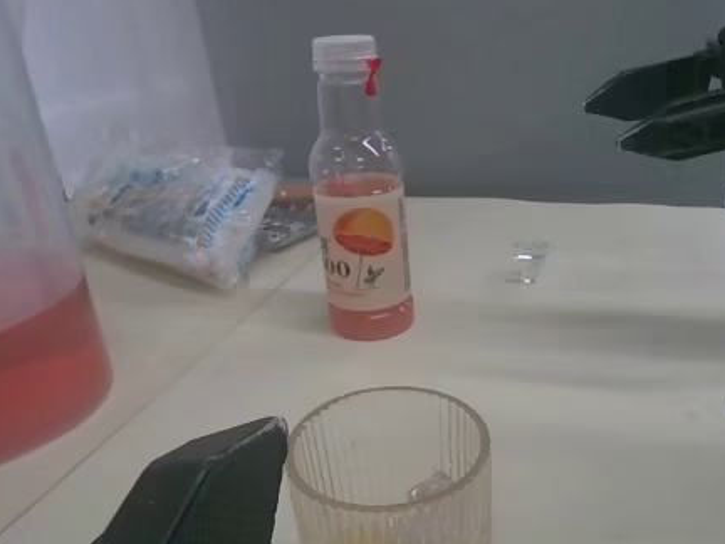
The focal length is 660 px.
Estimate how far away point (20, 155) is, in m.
0.34
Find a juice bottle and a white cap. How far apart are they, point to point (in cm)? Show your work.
Juice bottle: at (356, 172), depth: about 43.0 cm
White cap: at (338, 54), depth: about 40.9 cm
Gap in the image plane: about 6.8 cm
Depth gap = 43.0 - 40.9 = 2.1 cm
Straight-line distance = sqrt(gap in the image plane^2 + depth gap^2) = sqrt(6.8^2 + 2.1^2) = 7.1 cm
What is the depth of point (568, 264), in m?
0.58
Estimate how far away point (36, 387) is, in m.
0.36
